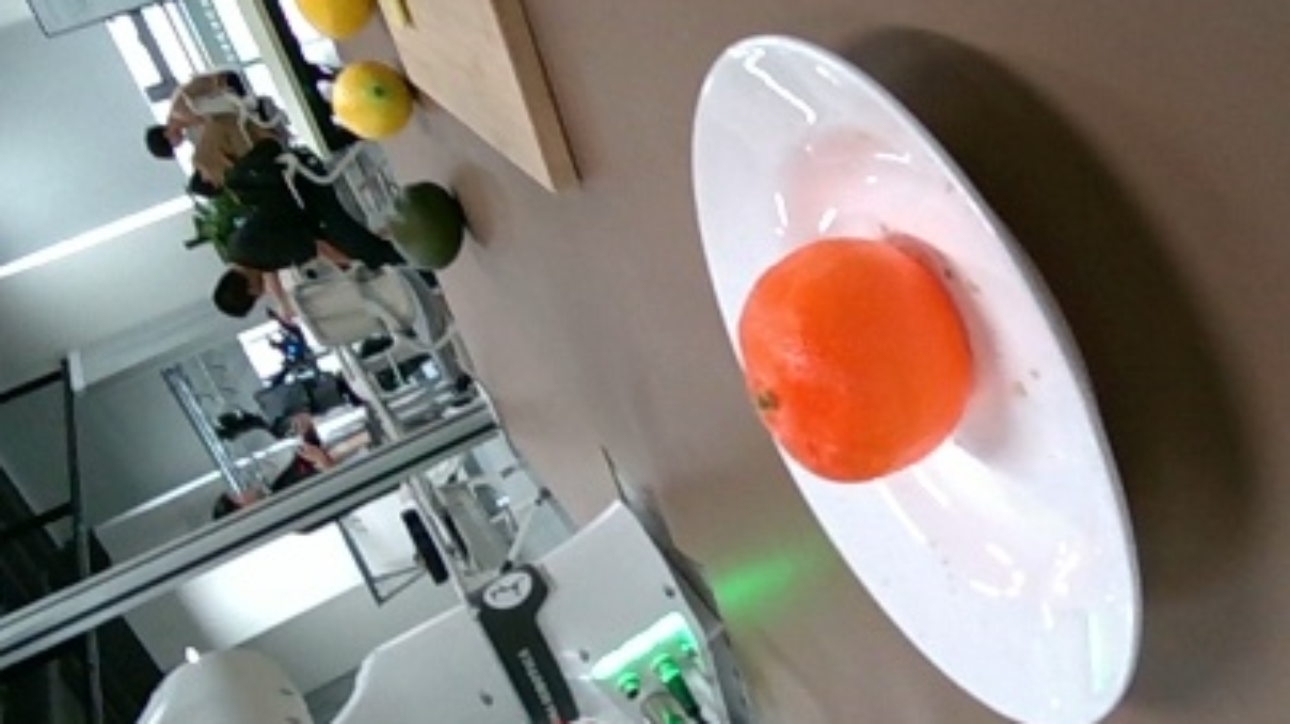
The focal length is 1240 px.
Starting at the orange at (859, 357) in the picture, would you move down or up to reach the plate at (1025, 559)? Return JSON.
Answer: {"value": "down"}
Would the orange at (859, 357) be too wide to fit between fingers spread 14 centimetres apart? Return JSON.
Answer: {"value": false}
which direction does the plate at (1025, 559) have to move sideways to be centered in the pic? Return JSON.
Answer: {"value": "left"}
